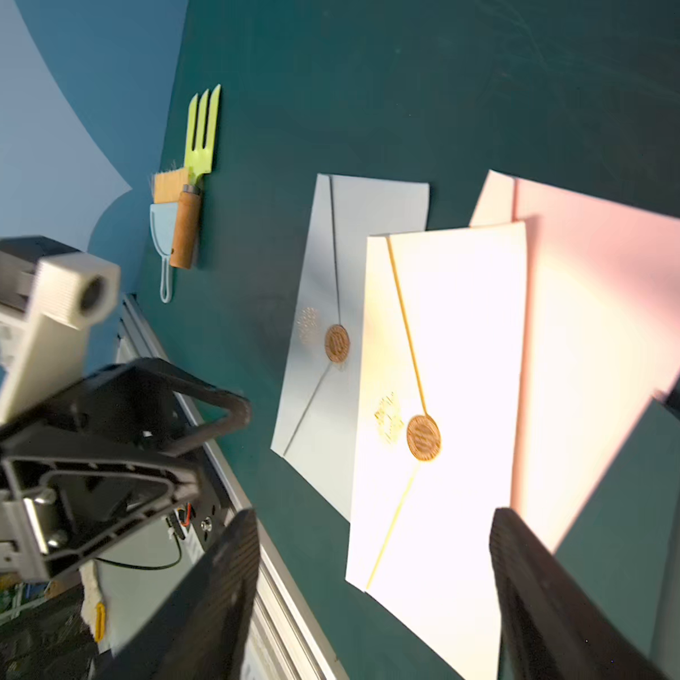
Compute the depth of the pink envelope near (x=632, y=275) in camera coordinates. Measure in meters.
Around 0.159 m.
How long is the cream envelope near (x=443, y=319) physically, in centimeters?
About 22.5 cm, I think.
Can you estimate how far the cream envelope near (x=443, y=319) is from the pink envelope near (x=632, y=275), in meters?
Roughly 0.092 m.
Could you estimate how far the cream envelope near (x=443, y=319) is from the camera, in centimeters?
Roughly 22.0 cm from the viewpoint.
